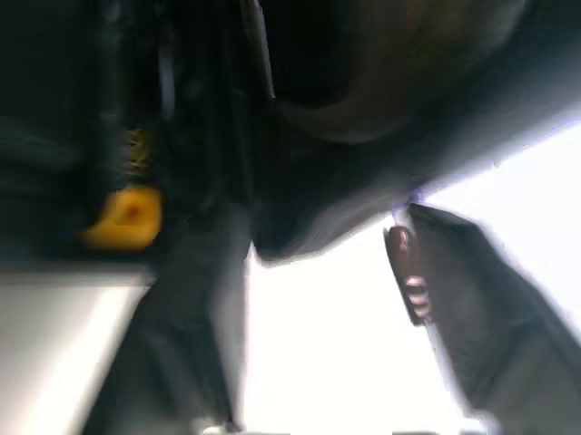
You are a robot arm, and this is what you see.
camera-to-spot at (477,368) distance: 66 mm
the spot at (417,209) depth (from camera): 83 mm
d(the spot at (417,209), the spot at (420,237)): 7 mm
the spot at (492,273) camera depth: 65 mm
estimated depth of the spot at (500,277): 64 mm
